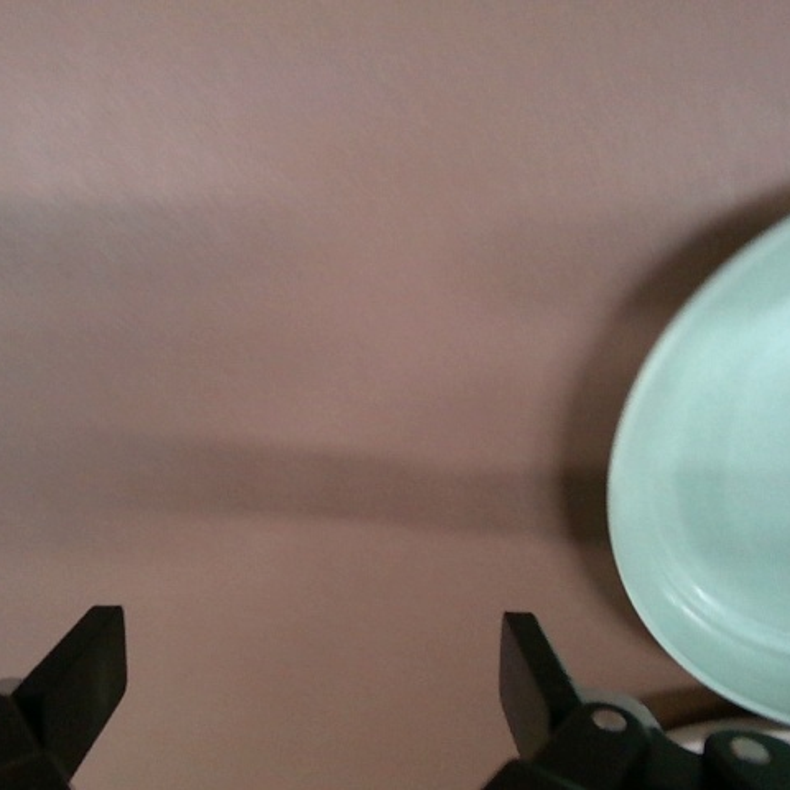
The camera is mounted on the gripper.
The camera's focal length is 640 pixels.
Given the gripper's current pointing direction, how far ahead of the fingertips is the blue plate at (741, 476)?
2.3 in forward.
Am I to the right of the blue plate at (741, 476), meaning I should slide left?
No.
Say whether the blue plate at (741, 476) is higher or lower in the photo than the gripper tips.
Higher.
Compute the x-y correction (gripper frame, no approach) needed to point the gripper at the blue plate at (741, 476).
5.7 in right; 1.2 in up.
